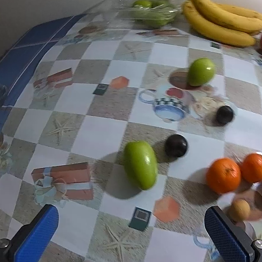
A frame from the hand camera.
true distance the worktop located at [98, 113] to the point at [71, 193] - 12 centimeters
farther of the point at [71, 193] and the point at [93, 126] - the point at [93, 126]
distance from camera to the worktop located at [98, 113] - 26 centimeters
